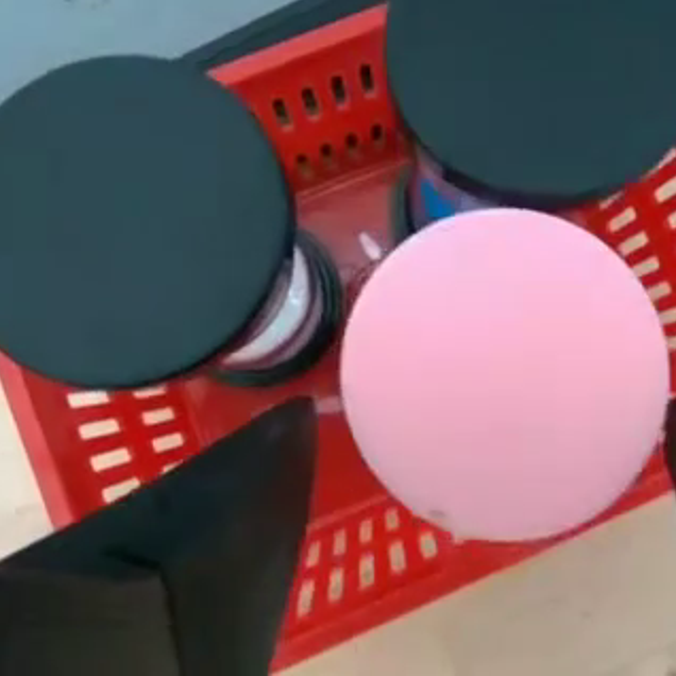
> would the pink-topped timer at pixel 507,366 be more than 20 mm across
yes
